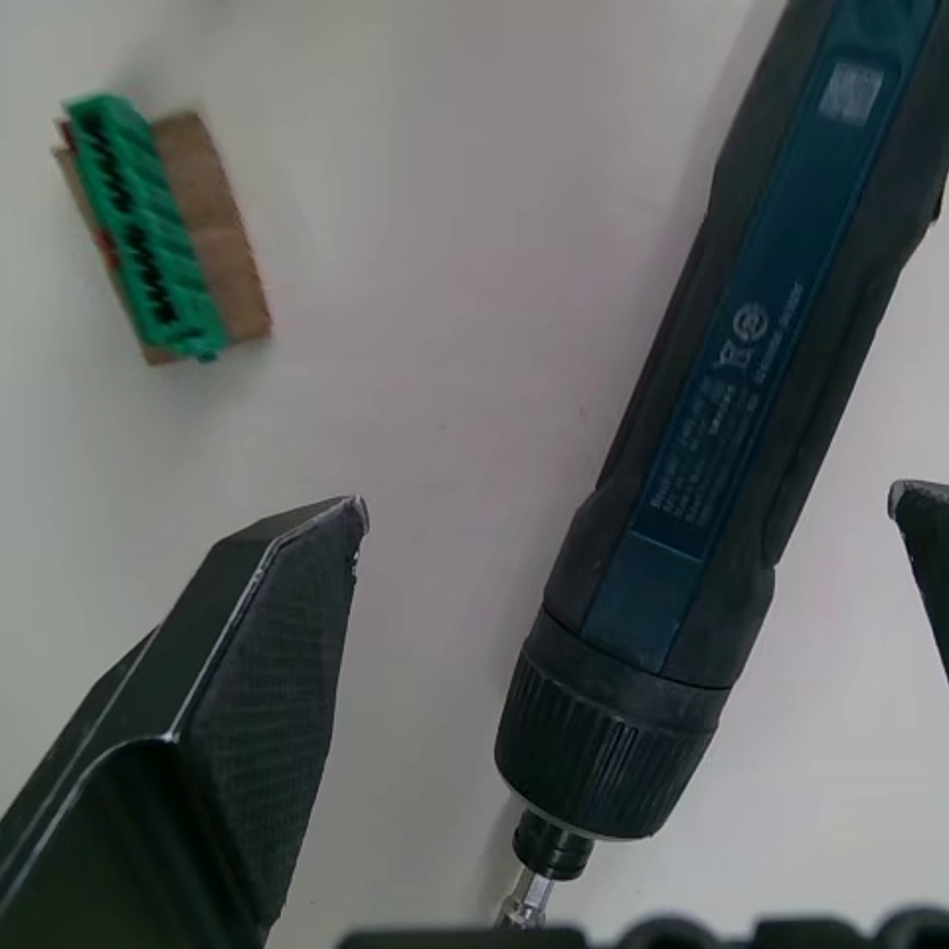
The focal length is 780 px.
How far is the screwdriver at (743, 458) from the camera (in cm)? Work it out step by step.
Real span ~ 3.2 cm
Endpoints: (628, 409), (809, 487)
Span in the image = sqrt((809 - 628)**2 + (487 - 409)**2) = 197 px
Depth = focal length * real span / span in the image = 780 * 3.2 / 197 = 12.7 cm
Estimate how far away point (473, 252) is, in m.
0.151
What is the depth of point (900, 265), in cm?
12.3
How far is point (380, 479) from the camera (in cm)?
15.3
